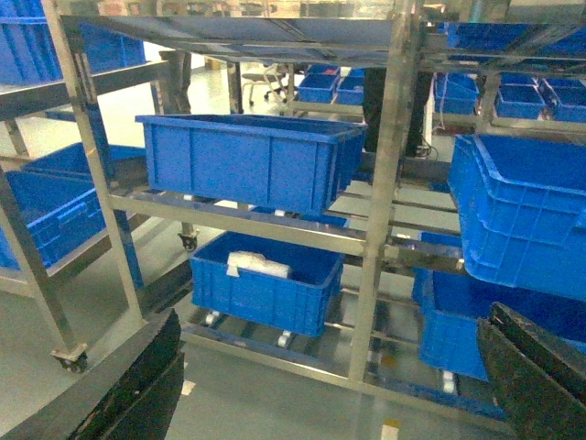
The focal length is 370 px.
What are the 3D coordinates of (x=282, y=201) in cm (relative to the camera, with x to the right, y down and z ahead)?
(-4.0, -6.1, 80.8)

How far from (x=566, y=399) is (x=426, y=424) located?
120.2 cm

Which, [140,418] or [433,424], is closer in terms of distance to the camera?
[140,418]

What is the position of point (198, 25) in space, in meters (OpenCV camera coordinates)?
(-0.200, -0.398, 0.720)

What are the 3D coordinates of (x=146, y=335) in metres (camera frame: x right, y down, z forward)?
(-0.035, 0.024, 0.085)

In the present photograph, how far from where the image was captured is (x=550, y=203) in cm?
49.9

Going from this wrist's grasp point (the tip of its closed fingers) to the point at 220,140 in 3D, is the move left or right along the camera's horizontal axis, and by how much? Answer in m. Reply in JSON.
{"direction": "left", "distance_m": 0.183}

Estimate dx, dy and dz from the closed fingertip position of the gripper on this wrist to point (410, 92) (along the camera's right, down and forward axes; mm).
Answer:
(166, -241, 490)

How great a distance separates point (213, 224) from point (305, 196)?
21.1 centimetres

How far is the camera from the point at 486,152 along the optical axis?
67.8 cm

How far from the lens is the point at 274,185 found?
80.1cm

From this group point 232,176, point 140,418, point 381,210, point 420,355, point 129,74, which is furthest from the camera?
point 129,74

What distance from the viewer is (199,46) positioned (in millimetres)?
1027

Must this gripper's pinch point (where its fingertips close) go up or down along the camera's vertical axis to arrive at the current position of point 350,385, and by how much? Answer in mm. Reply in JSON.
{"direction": "down", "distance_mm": 372}

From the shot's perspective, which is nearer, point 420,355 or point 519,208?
point 519,208

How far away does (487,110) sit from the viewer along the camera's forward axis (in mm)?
1297

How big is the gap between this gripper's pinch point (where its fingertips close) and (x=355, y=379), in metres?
0.90

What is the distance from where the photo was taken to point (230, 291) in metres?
1.08

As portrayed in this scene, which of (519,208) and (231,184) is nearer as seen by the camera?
(519,208)

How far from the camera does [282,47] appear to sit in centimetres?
87.0

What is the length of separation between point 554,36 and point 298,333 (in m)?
0.86

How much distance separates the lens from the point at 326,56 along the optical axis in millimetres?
1027

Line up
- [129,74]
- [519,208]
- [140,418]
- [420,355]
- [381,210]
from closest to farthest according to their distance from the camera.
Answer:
[140,418] → [519,208] → [381,210] → [420,355] → [129,74]

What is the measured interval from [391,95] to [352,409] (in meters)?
0.94

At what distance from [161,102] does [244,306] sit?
2.827 ft

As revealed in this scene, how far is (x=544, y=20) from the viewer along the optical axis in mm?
493

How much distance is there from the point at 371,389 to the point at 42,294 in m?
0.94
